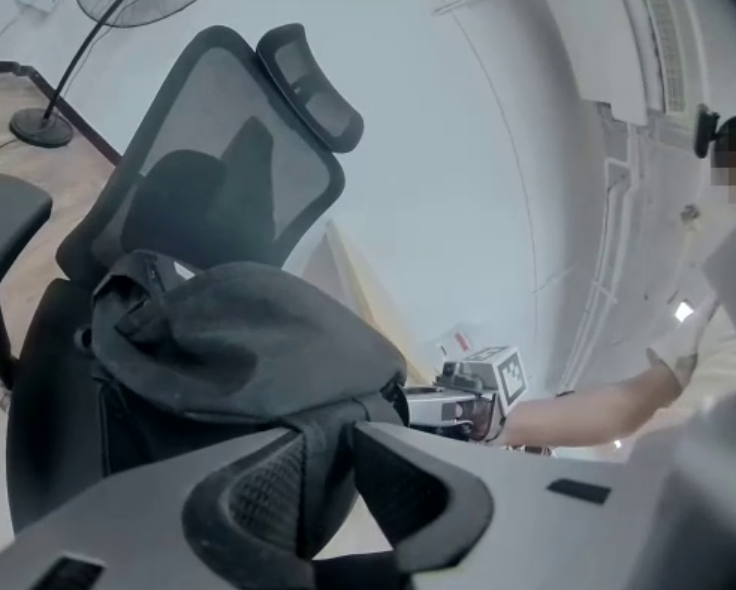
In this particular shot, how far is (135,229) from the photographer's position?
269 millimetres

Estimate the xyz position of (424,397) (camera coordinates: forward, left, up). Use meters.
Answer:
(0.224, -0.061, -0.105)

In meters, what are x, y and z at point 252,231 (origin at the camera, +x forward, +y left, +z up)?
(0.477, 0.266, 0.154)

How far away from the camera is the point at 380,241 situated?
1565mm

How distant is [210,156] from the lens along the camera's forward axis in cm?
33.9

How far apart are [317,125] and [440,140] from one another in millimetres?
1092

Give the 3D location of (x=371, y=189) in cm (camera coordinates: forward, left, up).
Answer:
(134.8, -3.6, 64.9)

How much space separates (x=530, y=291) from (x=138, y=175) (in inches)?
118.17

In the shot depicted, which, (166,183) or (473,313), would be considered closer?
(166,183)

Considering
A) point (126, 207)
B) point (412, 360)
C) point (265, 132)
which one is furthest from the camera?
point (412, 360)

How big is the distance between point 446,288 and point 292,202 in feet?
5.499

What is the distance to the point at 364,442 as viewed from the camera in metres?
0.092

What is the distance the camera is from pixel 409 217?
1.518m

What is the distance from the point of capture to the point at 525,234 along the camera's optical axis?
73.32 inches

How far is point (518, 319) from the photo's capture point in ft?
8.338

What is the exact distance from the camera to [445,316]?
7.138 ft

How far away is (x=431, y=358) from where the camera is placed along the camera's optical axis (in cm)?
219.4

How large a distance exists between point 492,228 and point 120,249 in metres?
2.114

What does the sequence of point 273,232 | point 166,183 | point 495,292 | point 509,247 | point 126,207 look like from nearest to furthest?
point 126,207 → point 166,183 → point 273,232 → point 509,247 → point 495,292

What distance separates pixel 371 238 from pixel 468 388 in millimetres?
1378

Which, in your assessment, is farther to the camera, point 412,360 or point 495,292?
point 495,292

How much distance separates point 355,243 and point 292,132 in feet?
3.462

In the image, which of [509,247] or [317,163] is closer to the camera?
[317,163]
